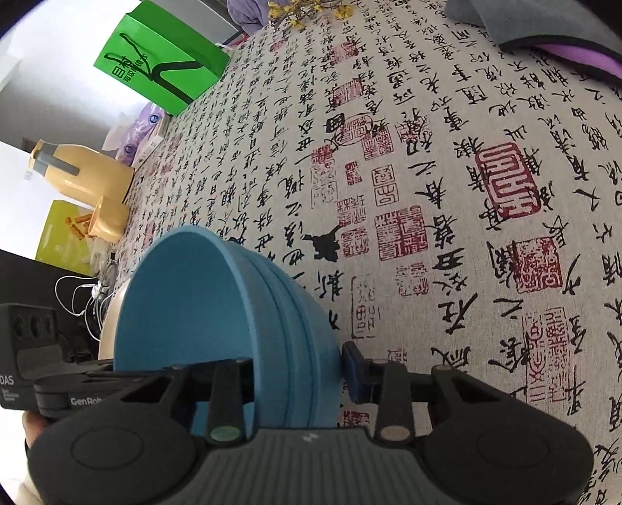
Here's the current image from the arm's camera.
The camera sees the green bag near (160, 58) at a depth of 0.377 m.
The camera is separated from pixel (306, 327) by 0.113 m.
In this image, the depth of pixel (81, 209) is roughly 0.596 m.
